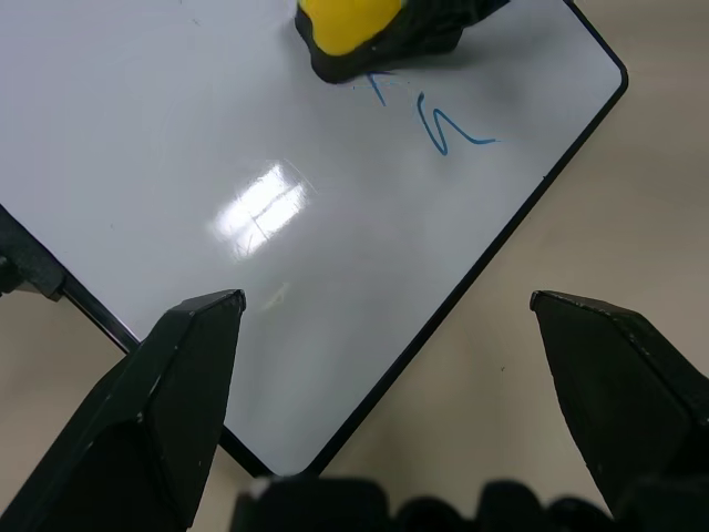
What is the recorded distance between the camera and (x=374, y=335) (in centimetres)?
15.4

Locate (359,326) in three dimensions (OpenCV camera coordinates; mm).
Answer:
(2, 20, 153)

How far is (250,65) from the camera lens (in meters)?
0.160

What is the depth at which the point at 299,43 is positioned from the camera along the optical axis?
0.170 metres

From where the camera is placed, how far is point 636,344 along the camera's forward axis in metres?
0.070

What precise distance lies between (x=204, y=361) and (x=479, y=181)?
0.483ft

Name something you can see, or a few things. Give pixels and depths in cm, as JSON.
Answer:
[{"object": "drawings", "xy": [444, 123], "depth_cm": 18.6}]

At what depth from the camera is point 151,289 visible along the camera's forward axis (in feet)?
0.426

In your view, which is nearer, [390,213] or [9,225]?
[9,225]

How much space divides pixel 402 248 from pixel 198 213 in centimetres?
7.4

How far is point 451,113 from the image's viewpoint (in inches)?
7.42

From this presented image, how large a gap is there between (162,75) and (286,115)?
0.043 m

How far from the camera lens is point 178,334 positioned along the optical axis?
2.79 inches

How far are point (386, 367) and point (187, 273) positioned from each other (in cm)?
7.3

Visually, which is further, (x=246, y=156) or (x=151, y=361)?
(x=246, y=156)

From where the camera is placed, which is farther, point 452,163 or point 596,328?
point 452,163

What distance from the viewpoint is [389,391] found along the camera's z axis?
0.506ft

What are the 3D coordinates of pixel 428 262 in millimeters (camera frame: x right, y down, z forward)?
(28, -2, 171)
